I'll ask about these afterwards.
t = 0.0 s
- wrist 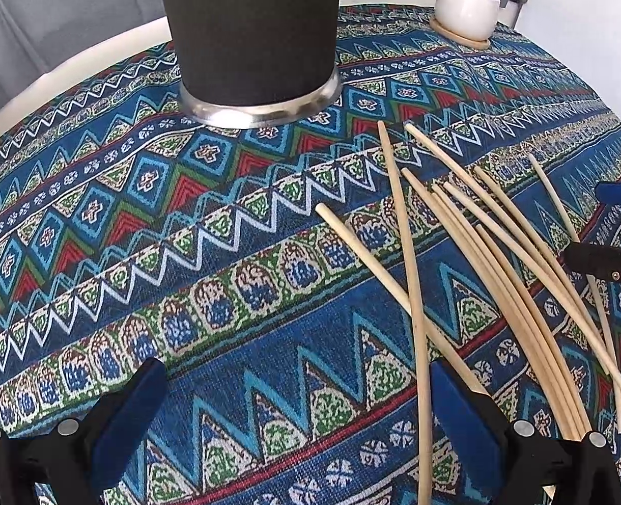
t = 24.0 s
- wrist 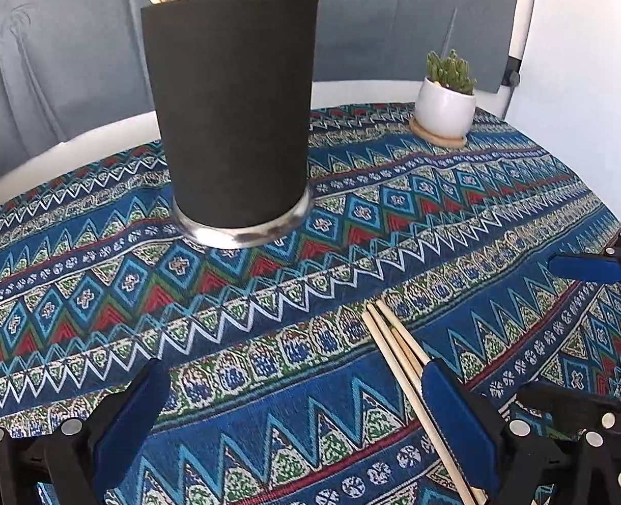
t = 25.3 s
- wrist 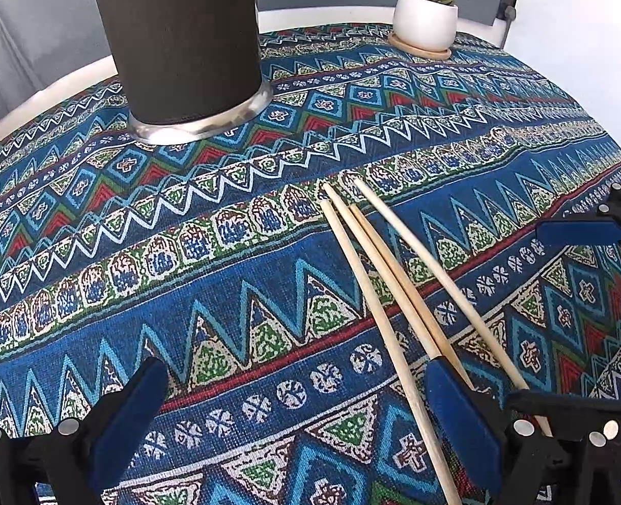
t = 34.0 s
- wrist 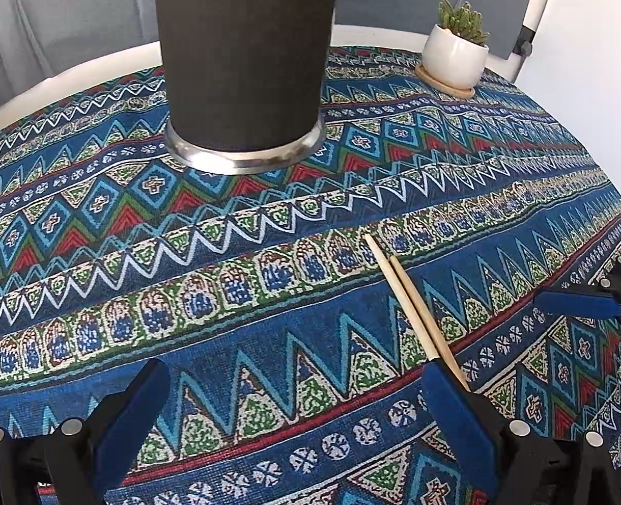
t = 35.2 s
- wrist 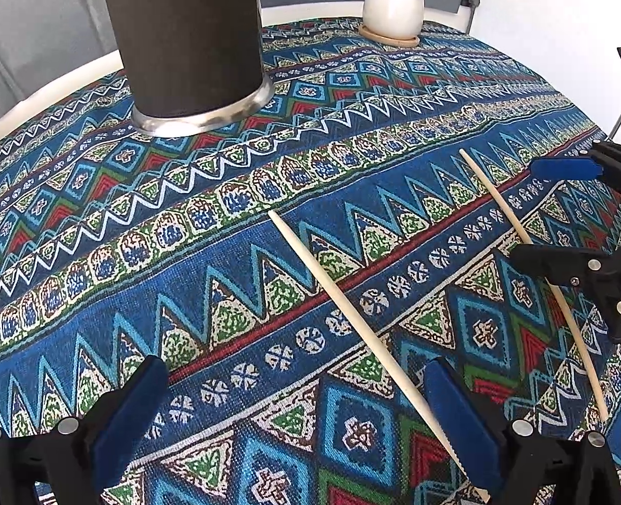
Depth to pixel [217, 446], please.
94 mm

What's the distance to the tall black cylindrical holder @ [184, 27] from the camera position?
145 mm

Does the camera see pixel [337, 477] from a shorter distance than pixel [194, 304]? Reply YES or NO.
YES

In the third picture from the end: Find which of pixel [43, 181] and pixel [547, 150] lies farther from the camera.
Pixel [547, 150]

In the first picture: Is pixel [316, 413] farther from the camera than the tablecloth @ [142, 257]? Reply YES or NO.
NO

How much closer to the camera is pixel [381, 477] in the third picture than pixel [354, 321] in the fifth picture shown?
35 mm

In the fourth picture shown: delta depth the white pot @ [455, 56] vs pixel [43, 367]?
181 mm

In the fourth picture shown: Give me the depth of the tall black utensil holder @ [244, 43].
133 mm

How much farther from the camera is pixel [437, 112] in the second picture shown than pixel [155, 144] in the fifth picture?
150 mm

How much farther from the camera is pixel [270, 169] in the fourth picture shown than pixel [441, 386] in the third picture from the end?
97 mm

